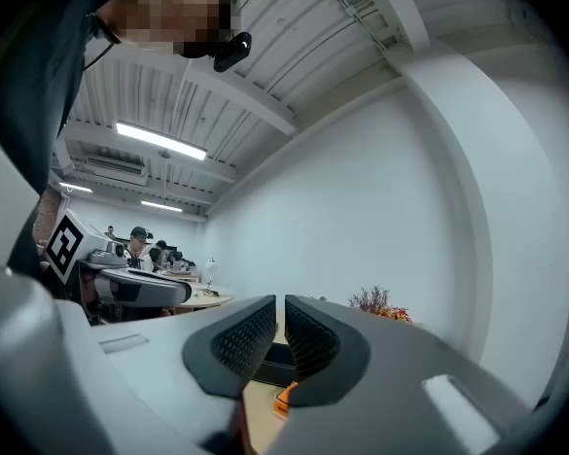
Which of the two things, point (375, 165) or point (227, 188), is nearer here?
point (375, 165)

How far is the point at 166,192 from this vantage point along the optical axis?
132.01 inches

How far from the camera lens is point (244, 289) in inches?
89.78

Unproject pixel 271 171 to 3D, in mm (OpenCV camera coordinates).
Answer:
(-194, -863, 2160)

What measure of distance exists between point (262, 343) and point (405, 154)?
1392 millimetres

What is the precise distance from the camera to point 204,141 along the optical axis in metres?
2.124

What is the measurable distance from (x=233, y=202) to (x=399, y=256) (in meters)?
2.968

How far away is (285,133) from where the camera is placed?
1.759 m

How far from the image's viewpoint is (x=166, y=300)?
0.105 metres

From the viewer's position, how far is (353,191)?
1.188 metres

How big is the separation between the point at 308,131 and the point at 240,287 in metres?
2.559

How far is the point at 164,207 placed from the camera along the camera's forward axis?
3.644 metres

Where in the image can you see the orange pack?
(284, 401)

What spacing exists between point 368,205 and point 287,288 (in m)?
1.193

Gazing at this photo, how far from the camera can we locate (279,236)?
1.816 m

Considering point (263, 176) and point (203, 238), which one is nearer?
point (263, 176)

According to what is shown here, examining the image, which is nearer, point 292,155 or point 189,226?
point 292,155

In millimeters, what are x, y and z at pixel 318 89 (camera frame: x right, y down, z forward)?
(418, -1637, 1328)
